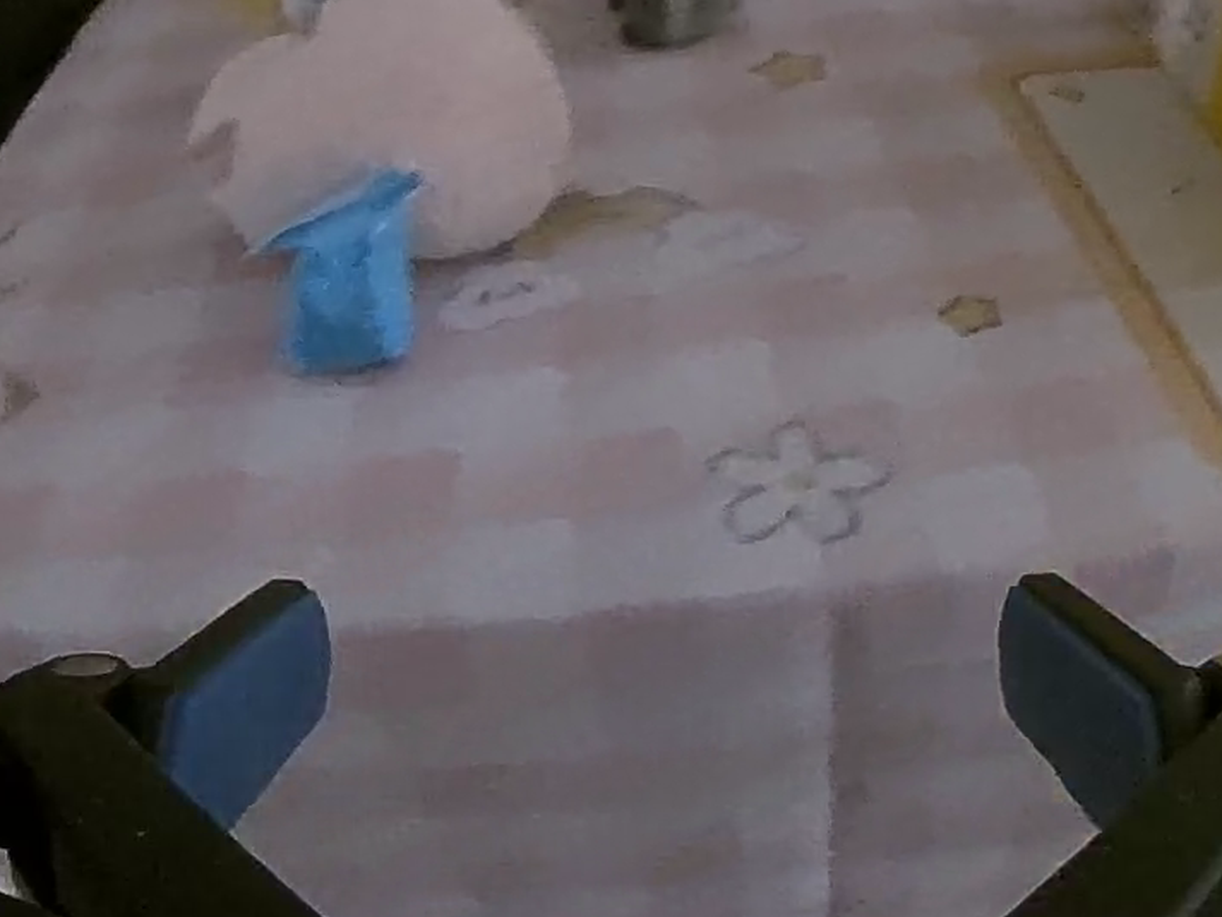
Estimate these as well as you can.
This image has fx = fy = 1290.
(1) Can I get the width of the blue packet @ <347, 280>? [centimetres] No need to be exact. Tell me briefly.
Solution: In reality, the blue packet @ <347, 280> is 3 cm wide.
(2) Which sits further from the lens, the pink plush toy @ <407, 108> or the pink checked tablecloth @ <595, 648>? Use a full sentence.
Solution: Comparing the pink plush toy @ <407, 108> and the pink checked tablecloth @ <595, 648>, the more distant object is the pink plush toy.
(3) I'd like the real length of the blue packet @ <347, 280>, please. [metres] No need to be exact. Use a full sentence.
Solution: The span of the blue packet @ <347, 280> along its longest direction is 0.05 m.
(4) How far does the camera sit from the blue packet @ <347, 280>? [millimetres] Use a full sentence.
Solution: From the viewpoint of this photo, the blue packet @ <347, 280> is 311 mm away.
